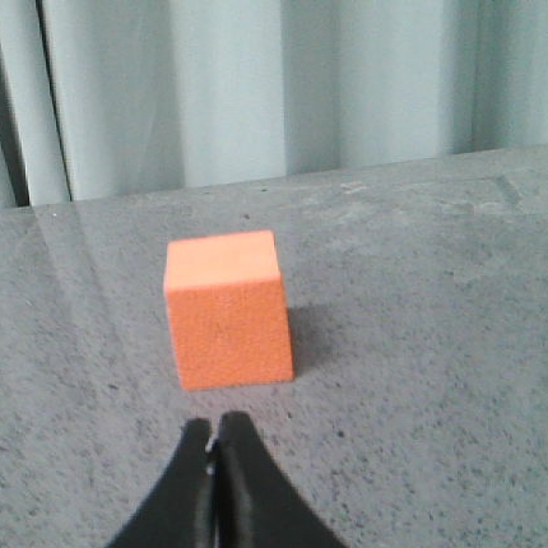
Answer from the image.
1. Would the orange cube at (226, 300) make it through a 3 cm-wide passage?
No.
